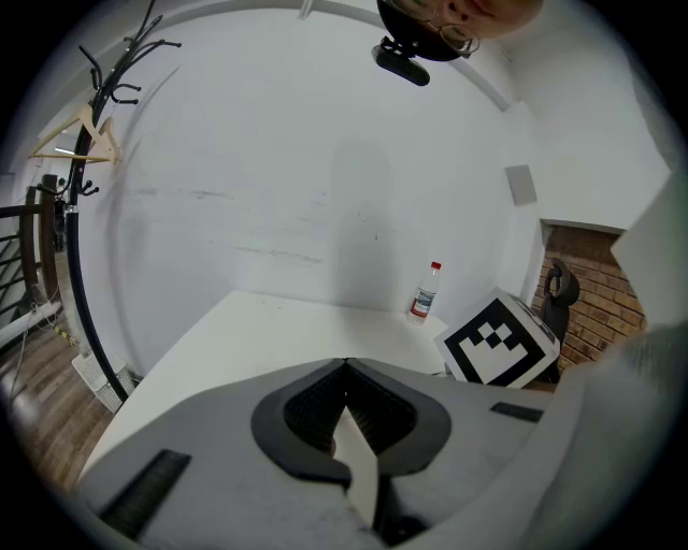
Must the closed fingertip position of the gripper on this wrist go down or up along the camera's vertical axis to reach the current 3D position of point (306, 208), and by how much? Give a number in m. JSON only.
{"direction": "up", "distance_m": 0.255}

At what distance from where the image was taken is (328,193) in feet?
1.575

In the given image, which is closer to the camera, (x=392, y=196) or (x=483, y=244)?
(x=392, y=196)

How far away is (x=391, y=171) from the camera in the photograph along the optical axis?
0.502 meters

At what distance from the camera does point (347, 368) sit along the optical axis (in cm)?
9.8

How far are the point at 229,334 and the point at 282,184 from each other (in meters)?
0.436

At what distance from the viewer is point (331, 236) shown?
514 millimetres

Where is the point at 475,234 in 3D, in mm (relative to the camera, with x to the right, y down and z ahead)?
(625, -186, 645)

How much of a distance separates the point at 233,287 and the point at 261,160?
419 millimetres

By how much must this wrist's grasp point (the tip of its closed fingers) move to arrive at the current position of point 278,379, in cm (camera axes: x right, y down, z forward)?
(-4.2, 0.2, -3.8)

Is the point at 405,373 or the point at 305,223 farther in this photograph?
the point at 305,223

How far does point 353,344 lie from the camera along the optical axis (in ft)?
1.231

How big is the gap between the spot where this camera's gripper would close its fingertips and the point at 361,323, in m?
0.388

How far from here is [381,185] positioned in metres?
0.507

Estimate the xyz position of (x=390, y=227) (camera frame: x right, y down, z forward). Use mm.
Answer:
(160, -163, 548)

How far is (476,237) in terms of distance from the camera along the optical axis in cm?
65.0

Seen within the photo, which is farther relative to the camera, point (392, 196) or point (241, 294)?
point (392, 196)

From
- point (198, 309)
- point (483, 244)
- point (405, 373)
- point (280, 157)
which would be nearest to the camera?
point (405, 373)

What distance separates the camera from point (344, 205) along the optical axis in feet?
1.639

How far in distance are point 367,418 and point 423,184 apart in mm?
686

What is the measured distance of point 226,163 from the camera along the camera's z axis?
0.387 meters

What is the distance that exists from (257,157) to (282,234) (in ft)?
0.867

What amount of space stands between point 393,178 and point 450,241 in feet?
1.179

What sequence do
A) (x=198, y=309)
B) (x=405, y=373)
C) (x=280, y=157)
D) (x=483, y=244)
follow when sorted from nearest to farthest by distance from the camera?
(x=405, y=373) → (x=280, y=157) → (x=198, y=309) → (x=483, y=244)

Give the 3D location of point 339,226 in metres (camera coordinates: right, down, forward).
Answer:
(-0.020, -0.153, 0.511)

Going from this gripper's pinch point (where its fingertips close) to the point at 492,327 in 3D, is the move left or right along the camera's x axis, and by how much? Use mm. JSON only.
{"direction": "right", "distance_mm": 92}

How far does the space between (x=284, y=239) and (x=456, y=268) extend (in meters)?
0.723
